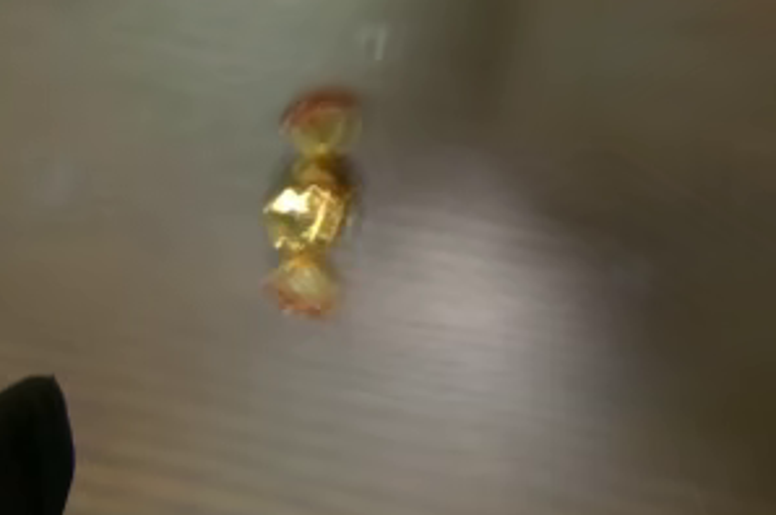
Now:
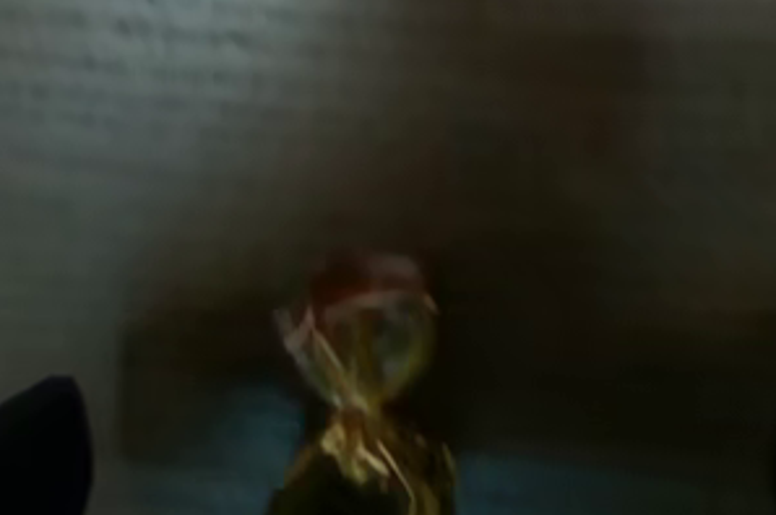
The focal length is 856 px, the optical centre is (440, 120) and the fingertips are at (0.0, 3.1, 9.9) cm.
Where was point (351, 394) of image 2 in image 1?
[312, 147]
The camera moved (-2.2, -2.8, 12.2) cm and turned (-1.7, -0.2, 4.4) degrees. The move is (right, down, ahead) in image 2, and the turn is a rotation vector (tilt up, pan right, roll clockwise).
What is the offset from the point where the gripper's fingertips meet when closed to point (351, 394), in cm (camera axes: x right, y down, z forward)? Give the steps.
Match in image 1: (312, 147)
Lens distortion: small
With the camera's turn undone = (312, 147) rotated by (1.7, 0.2, -4.4) degrees = (317, 131)
Disparity in y = 131 − 394 = -263 px
Pixels from centre = 131 − 120 = 11 px
Depth = (focal length × move down − pixels from centre × move ahead) / disparity = (856 × (-2.8) − 11 × 12.2) / (-263) = (-2396.8 − 134.2) / (-263) = -2531 / (-263) = 9.6 cm
Right of the camera = (x − centre x) × depth / focal length = (351 − 440) × 9.6 / 856 = -1.0 cm
Down from the camera = (y − centre y) × depth / focal length = (394 − 120) × 9.6 / 856 = 3.1 cm
From the fingertips = (right, down, depth) − fingertips = (-1.0, 3.1, 9.6) − (0.0, 3.1, 9.9) = (-1.0, 0.0, -0.3) cm
Between the fingers? yes
